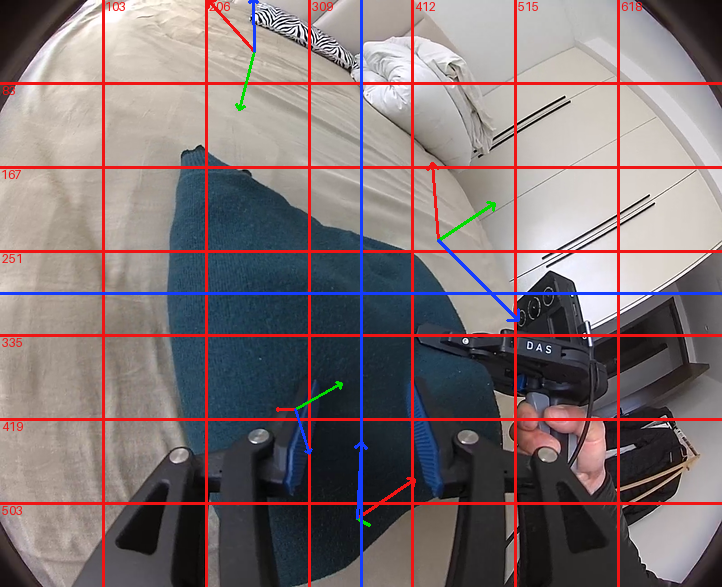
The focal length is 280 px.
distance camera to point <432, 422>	8.6 cm
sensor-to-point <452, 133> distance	92.1 cm
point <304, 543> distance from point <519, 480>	9.8 cm
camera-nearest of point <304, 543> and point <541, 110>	point <304, 543>
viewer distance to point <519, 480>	6.0 cm
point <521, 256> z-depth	155.7 cm
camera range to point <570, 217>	130.2 cm
